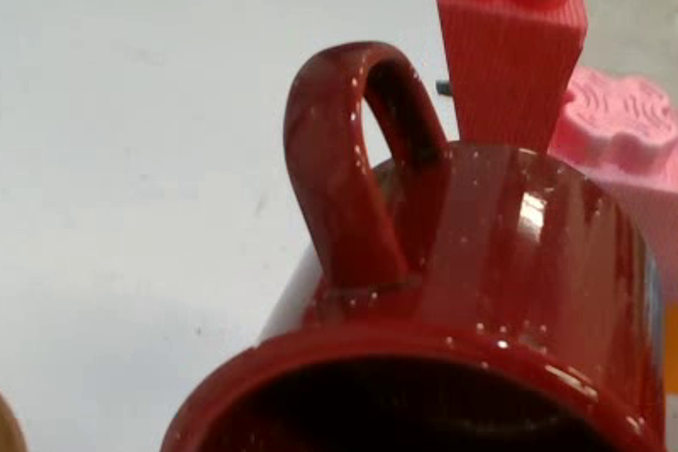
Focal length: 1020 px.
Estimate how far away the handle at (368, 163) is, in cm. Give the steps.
Physical span ≈ 3.5 cm
Endpoints: (327, 49), (408, 270)
Span in the image = √((408 - 327)² + (270 - 49)²) = 235 px
Distance = focal length · physical span / span in the image = 1020 · 3.5 / 235 = 15.2 cm
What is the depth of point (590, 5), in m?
2.114
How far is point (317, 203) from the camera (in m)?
0.144
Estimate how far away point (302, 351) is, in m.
0.143
